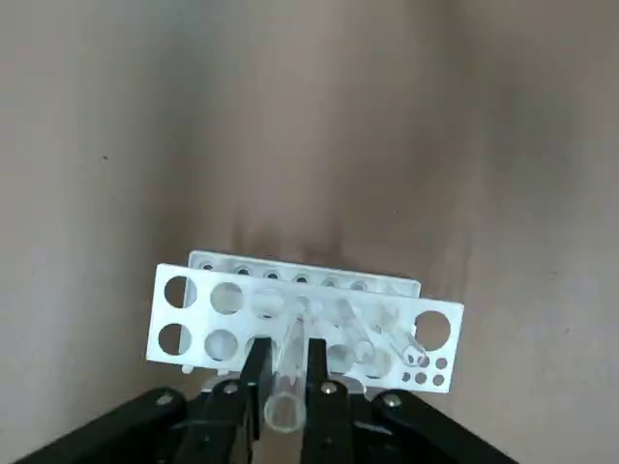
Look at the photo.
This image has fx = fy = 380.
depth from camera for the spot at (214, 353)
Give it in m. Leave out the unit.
0.266

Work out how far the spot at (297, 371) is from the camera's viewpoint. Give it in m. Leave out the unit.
0.141

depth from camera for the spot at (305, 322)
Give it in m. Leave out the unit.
0.266

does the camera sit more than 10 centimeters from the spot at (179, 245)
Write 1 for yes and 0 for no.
1

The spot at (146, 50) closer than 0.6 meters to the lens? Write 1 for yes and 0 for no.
1

